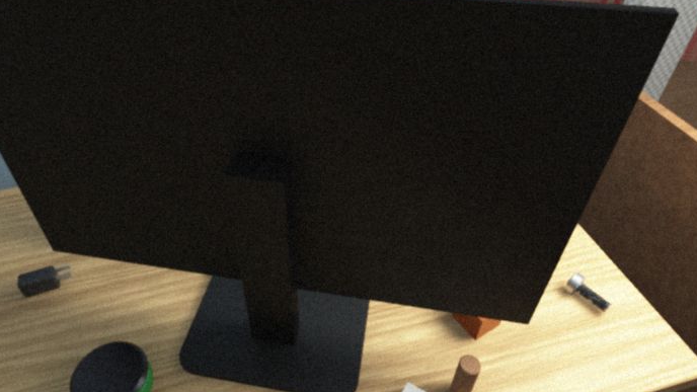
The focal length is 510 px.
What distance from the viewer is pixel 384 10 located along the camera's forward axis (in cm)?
34.9

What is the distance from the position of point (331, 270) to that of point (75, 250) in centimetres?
32.1

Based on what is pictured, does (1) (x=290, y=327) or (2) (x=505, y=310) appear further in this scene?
(1) (x=290, y=327)

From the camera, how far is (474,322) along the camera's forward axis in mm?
638

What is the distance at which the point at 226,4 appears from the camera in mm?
361

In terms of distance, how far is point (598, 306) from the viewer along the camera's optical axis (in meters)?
0.684

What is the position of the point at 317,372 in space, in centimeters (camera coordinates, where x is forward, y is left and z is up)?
(60.2, 3.7, -20.7)

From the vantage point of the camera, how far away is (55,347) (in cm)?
61.9

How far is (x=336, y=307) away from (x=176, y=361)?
0.209m

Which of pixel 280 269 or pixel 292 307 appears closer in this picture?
pixel 280 269

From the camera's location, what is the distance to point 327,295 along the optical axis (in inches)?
26.81

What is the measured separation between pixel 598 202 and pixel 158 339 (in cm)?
78.2

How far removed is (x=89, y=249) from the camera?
0.600 metres

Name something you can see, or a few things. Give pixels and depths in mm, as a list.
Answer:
- plug (42, 281): 658 mm
- monitor (309, 134): 432 mm
- can (111, 382): 555 mm

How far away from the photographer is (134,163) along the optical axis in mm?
488

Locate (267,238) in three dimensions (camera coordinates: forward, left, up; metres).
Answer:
(0.494, 0.079, -0.042)

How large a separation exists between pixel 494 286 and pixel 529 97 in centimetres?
22.5
